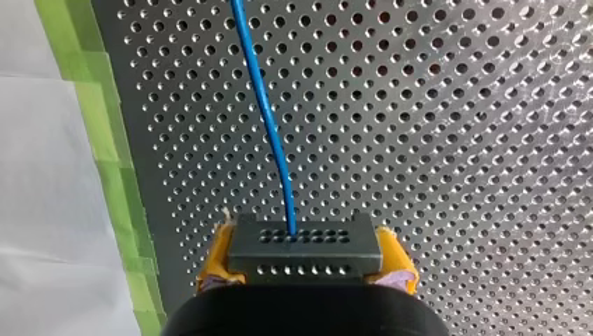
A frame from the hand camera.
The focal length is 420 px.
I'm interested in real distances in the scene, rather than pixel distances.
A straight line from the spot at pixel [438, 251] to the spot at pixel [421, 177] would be 3.5 inches long.
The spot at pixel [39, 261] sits 21.1 inches from the camera.
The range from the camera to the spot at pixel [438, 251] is 16.8 inches.
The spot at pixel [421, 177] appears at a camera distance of 15.3 inches.
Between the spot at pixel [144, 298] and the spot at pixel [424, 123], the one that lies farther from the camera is the spot at pixel [144, 298].
